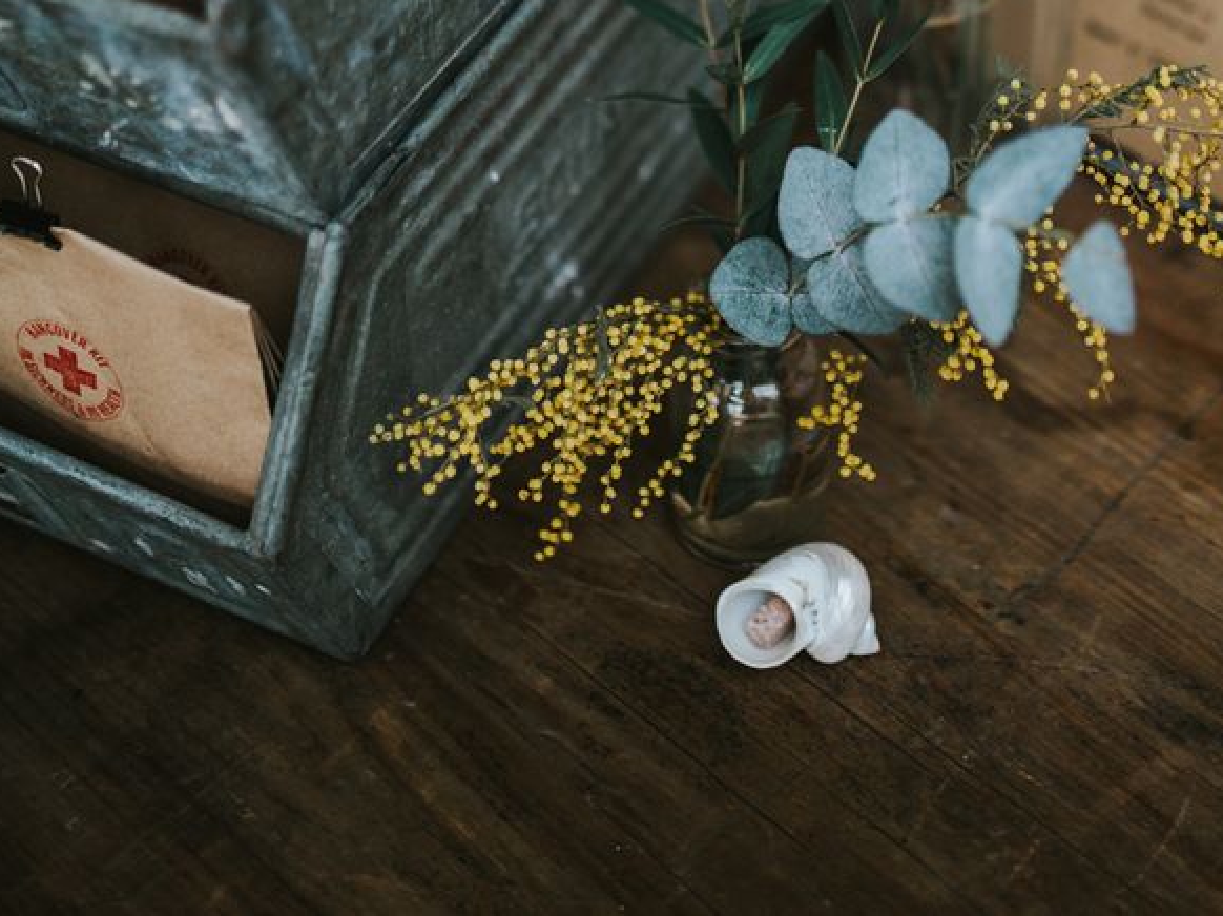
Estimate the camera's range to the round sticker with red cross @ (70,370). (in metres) ~0.739 metres
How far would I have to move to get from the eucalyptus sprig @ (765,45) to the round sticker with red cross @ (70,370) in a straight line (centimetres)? ~24.1 centimetres
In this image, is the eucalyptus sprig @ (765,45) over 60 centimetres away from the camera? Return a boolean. true
